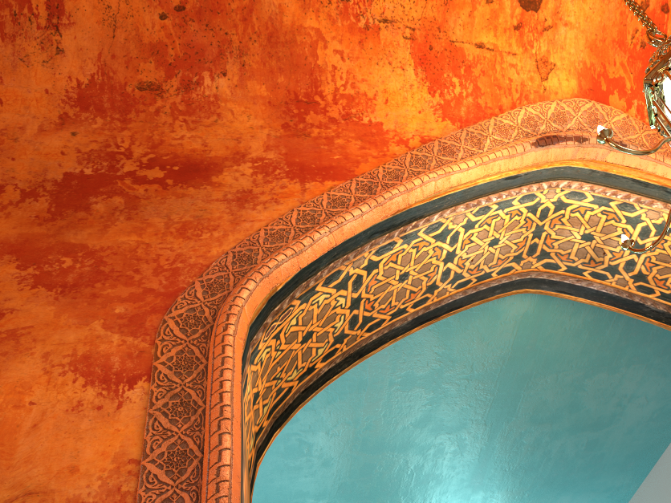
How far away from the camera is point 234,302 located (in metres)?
2.81

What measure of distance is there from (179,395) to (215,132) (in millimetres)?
1635

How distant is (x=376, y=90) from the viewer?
12.9ft

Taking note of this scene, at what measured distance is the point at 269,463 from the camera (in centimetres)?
591

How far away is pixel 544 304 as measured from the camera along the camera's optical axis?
4891 millimetres

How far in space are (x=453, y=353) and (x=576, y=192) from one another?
1.68m

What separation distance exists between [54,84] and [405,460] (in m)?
4.09

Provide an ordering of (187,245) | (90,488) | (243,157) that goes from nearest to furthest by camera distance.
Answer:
(90,488), (187,245), (243,157)

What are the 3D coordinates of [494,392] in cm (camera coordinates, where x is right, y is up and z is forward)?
(133, -119, 558)

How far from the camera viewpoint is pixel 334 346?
385cm

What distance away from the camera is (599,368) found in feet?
18.1

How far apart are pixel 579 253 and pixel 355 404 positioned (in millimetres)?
2189

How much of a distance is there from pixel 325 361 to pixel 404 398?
1.84 m

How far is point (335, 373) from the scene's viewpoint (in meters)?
4.03

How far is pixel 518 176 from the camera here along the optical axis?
12.8ft

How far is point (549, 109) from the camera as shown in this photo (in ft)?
12.9

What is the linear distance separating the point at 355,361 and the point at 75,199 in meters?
1.70

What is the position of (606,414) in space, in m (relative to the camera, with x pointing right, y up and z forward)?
(2.55, -1.53, 6.02)

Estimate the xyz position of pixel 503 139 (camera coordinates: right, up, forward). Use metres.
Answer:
(0.93, 0.64, 3.83)

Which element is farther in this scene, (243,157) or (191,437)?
(243,157)

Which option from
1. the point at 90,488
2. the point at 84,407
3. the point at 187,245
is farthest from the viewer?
the point at 187,245

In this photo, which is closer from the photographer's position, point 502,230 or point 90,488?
point 90,488

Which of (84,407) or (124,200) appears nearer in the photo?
(84,407)
